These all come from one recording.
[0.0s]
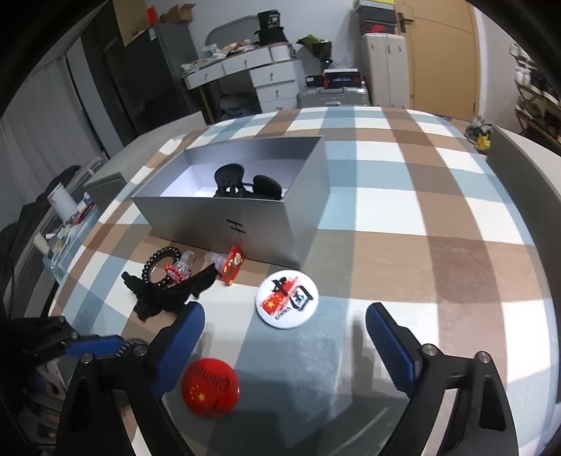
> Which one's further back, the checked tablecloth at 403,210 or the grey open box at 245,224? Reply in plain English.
Given the checked tablecloth at 403,210 and the grey open box at 245,224, the farther one from the lens is the checked tablecloth.
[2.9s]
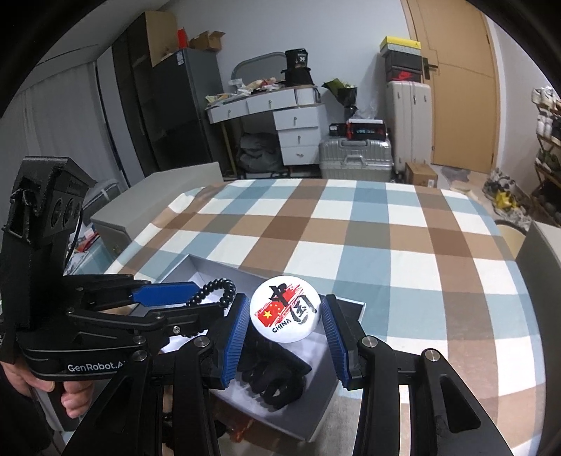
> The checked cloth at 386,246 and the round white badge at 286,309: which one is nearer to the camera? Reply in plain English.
Of the checked cloth at 386,246 and the round white badge at 286,309, nearest the camera position is the round white badge.
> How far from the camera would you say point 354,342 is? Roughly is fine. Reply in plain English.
From the viewpoint of this photo, point 354,342 is 77 mm away.
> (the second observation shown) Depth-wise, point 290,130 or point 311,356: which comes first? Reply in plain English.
Of point 290,130 and point 311,356, the lower depth value goes to point 311,356.
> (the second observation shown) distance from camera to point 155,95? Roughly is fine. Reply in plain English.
The estimated depth of point 155,95 from the camera is 1510 mm.
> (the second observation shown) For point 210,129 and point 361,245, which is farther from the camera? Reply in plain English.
As for point 210,129 and point 361,245, the farther away is point 210,129.
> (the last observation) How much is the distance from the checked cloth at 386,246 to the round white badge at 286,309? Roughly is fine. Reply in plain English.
Taking depth into account, the checked cloth at 386,246 and the round white badge at 286,309 are 202 mm apart.
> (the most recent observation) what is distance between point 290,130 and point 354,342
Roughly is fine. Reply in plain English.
The distance separating point 290,130 and point 354,342 is roughly 1668 mm.
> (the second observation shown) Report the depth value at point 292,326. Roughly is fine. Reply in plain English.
The camera depth at point 292,326 is 115 mm.
